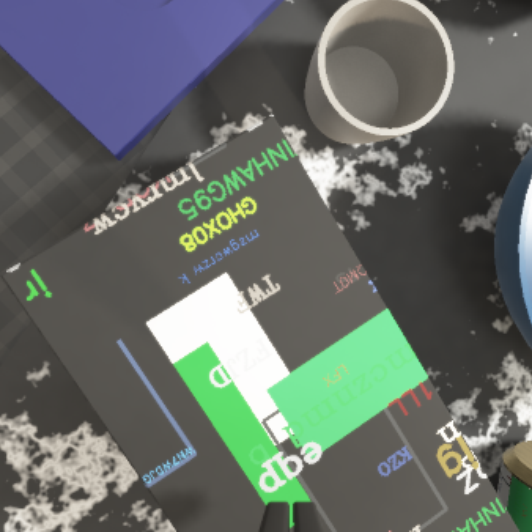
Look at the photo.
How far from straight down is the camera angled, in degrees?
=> 8
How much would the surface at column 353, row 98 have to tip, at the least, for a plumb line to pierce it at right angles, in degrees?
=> 0
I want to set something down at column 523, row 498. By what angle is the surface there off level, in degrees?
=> 85
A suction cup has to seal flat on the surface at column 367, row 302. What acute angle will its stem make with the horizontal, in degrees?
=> 90
